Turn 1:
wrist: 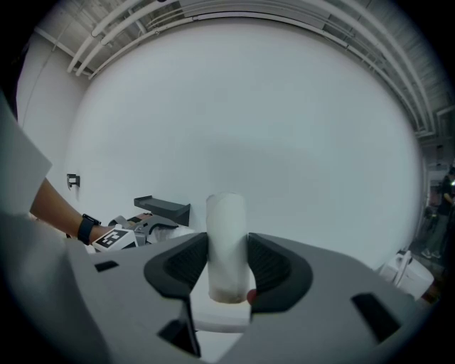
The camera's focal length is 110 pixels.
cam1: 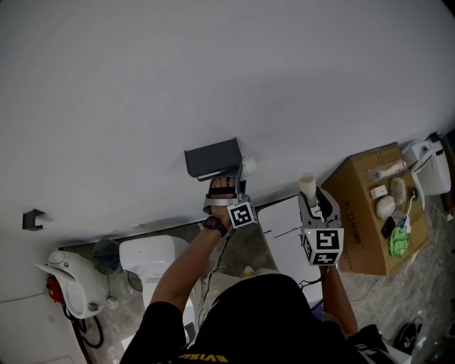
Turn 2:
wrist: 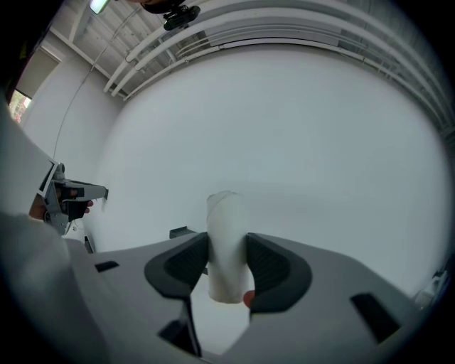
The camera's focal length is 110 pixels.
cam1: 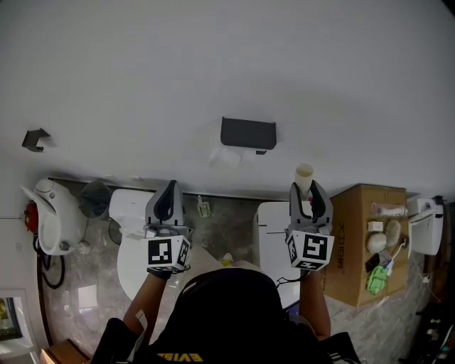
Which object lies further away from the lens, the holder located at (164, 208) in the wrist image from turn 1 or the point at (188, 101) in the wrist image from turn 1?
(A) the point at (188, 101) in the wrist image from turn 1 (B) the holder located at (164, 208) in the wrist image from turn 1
A
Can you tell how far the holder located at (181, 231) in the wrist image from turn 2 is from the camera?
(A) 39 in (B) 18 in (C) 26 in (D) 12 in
D
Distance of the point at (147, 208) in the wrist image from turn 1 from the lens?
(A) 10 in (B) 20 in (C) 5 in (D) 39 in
A
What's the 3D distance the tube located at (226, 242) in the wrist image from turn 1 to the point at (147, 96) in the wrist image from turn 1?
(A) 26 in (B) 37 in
A
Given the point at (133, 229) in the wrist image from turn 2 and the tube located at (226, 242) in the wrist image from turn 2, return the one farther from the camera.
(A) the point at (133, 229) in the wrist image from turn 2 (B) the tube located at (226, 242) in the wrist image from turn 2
A
